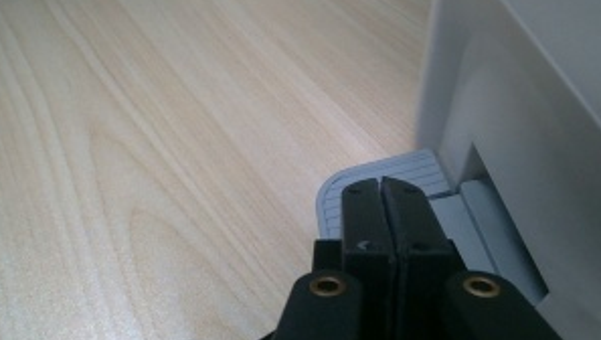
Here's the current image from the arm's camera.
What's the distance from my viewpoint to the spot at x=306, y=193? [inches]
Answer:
Around 5.4 in
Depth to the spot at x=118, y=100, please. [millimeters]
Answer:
Around 168 mm
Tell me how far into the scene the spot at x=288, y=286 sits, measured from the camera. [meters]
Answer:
Around 0.118 m
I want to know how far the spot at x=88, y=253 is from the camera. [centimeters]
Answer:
Around 12.7 cm
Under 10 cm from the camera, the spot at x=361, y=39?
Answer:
No
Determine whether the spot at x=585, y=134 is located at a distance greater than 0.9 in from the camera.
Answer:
Yes
